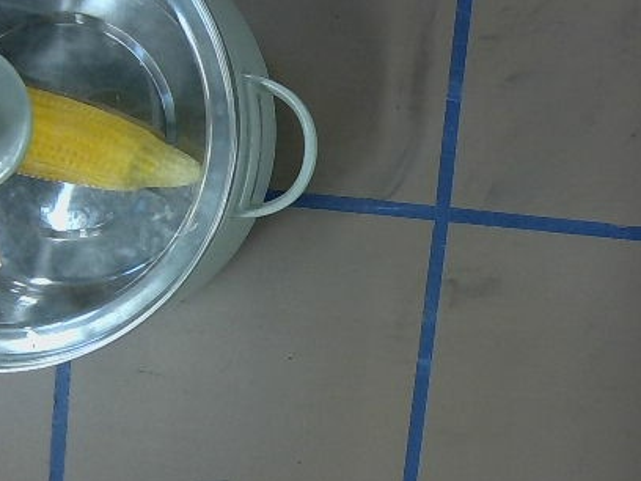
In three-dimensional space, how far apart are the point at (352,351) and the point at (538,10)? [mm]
About 259 mm apart.
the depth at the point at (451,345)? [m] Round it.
Close to 0.49 m.
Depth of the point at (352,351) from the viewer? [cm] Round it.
Close to 50 cm.
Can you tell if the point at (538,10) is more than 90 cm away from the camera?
no
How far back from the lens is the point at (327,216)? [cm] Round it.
Depth: 49 cm.
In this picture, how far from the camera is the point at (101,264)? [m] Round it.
Close to 0.42 m.
